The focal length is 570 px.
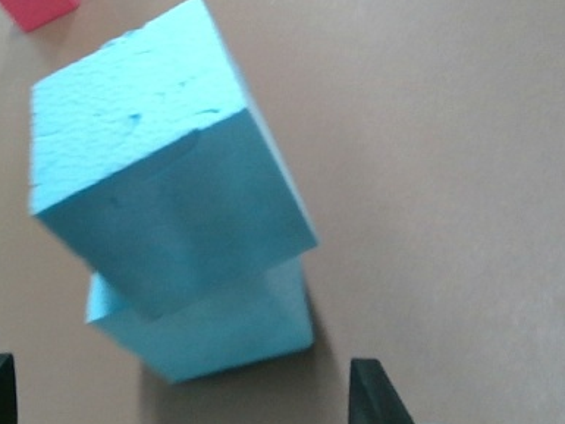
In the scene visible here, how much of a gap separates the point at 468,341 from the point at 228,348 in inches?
3.32

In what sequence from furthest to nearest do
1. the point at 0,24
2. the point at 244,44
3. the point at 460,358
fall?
1. the point at 0,24
2. the point at 244,44
3. the point at 460,358

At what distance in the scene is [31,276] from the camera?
0.298m

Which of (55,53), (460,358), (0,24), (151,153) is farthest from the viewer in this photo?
(0,24)

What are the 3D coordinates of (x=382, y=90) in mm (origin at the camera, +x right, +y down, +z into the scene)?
(49, -61, 285)

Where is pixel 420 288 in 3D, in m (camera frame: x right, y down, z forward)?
(0.051, 0.028, 0.222)

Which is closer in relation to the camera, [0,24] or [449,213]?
[449,213]

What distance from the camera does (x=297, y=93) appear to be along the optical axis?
0.306 m

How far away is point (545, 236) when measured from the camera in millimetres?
217

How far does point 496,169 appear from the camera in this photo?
23.9cm

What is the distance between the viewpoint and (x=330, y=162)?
0.889ft

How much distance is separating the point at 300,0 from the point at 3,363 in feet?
0.937

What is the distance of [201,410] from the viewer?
224 millimetres

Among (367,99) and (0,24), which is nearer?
(367,99)

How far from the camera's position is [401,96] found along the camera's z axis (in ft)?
0.914

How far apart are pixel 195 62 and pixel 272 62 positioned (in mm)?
193

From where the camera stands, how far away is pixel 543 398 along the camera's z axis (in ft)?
0.619

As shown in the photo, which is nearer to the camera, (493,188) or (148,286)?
(148,286)

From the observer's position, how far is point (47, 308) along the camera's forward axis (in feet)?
0.924

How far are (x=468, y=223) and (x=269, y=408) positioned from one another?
0.341ft

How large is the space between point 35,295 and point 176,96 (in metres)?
0.198

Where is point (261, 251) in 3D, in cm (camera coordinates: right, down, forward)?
(-0.6, 1.1, 16.7)

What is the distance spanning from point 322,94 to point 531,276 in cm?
13.9
